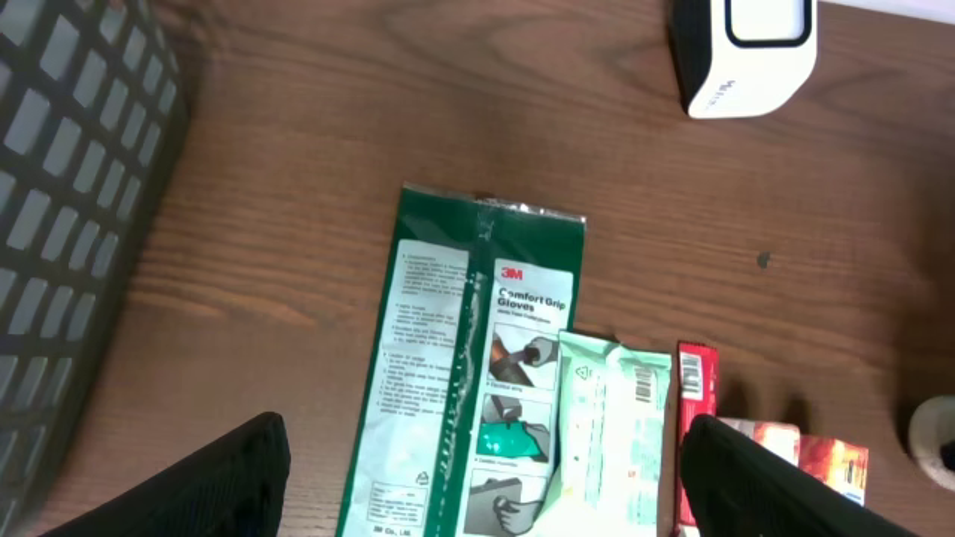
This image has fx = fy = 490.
Would the red packet at pixel x=697, y=355 remain out ahead of the end effector after it moves 30 centimetres forward? Write 1 for yes and 0 for no.
Answer: 0
left shift needed to align gripper with the red packet at pixel x=697, y=355? Write 1 for yes and 0 for no.
Answer: 0
